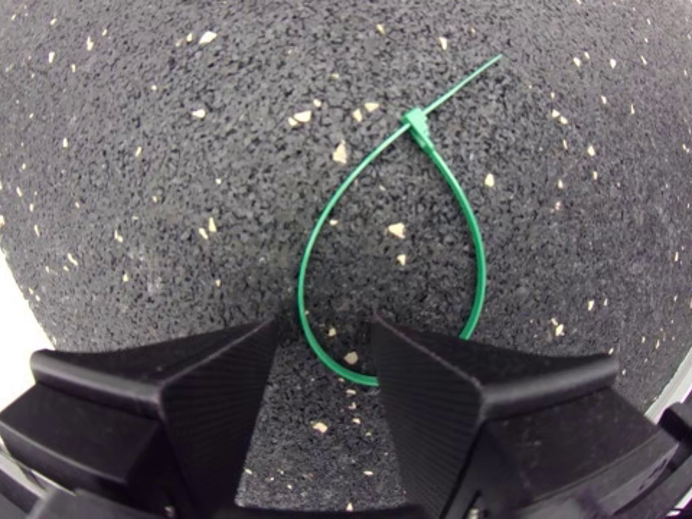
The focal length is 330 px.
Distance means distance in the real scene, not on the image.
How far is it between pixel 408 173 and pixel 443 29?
6.0 cm

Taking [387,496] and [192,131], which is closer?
[192,131]

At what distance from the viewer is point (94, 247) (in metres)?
0.105

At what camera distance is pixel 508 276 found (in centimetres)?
11.6

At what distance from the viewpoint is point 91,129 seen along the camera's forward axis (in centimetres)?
9.6

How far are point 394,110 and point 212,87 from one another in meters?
0.065

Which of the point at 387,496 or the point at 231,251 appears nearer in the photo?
the point at 231,251

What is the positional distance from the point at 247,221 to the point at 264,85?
4.8 centimetres

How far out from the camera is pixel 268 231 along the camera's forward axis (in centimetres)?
10.8

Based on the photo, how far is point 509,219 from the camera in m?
0.112

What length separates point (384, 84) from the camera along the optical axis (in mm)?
101

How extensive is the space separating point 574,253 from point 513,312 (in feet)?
0.128

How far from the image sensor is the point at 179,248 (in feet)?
0.351

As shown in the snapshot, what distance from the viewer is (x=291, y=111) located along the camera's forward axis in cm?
10.1

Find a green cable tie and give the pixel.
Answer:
[480,274]

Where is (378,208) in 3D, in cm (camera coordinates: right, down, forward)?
(1.1, -1.7, 10.9)

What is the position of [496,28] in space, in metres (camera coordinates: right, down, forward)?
(0.064, -0.092, 0.098)
